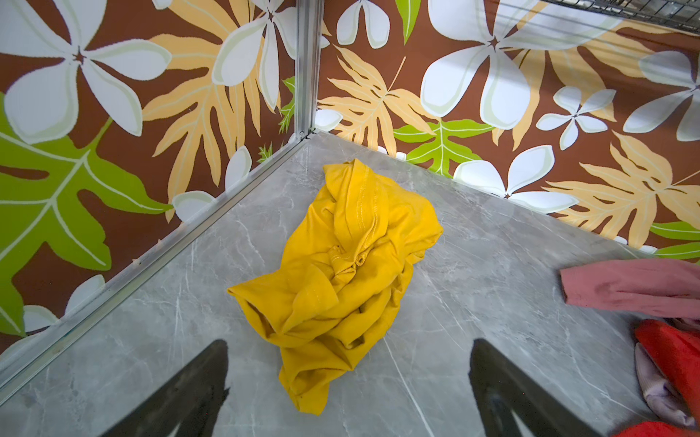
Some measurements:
1. whats the distance to the cloth at 322,307 from the gripper fingers
A rough figure will do.
Close to 115 millimetres.
